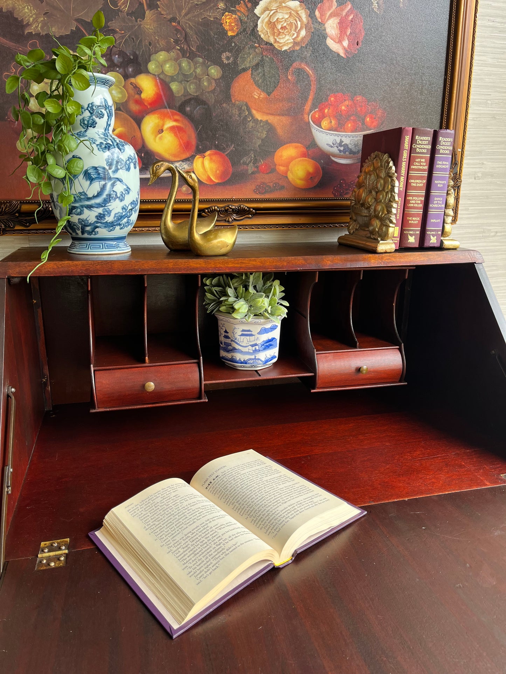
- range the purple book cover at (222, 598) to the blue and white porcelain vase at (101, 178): 59 centimeters
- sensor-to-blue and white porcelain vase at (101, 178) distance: 96 centimeters
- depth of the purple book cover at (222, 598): 75 centimeters
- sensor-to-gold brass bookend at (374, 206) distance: 112 centimeters
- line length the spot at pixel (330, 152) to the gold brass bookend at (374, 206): 18 centimeters
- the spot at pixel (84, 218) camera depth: 98 centimeters
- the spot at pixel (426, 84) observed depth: 125 centimeters
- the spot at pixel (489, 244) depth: 140 centimeters
